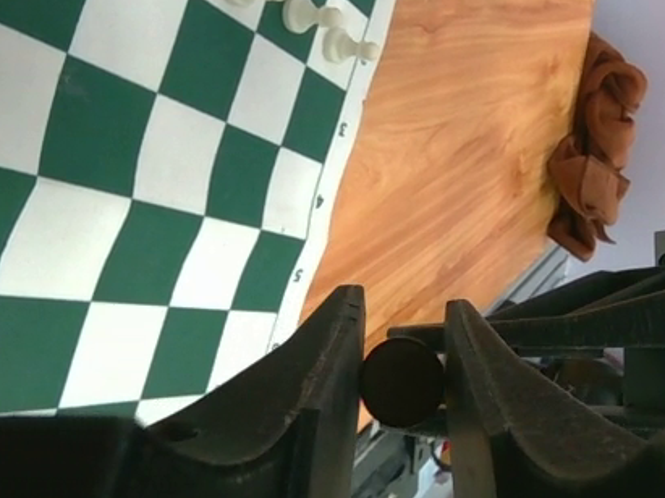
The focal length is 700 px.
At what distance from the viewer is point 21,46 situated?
7.73 inches

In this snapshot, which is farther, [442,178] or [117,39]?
[442,178]

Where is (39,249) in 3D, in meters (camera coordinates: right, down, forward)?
(-0.088, 0.000, 0.220)

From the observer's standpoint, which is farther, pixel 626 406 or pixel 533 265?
pixel 533 265

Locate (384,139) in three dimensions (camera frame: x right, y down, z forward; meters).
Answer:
(0.029, -0.060, 0.380)

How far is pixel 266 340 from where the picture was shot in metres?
0.335

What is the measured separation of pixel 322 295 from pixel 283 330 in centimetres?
3.4

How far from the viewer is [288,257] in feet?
1.088

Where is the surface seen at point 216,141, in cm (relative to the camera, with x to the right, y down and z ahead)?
(-4.4, -4.1, 27.1)

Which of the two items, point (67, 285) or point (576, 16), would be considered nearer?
point (67, 285)

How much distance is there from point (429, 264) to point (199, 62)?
265 mm

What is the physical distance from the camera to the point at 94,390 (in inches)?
10.07

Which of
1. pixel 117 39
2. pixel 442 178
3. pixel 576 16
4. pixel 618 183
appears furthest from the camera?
pixel 618 183

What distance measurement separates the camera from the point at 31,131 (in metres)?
0.206

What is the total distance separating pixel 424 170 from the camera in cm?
43.3

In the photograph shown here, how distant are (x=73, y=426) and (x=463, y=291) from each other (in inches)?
20.91

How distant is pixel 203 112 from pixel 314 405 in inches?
7.68

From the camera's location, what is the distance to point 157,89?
24.0cm

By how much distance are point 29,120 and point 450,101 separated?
11.40 inches

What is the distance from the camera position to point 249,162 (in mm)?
290

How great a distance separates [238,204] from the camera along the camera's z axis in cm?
29.1

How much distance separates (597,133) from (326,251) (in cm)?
42.1

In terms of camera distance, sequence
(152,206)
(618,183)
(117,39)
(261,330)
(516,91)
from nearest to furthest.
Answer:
(117,39) < (152,206) < (261,330) < (516,91) < (618,183)
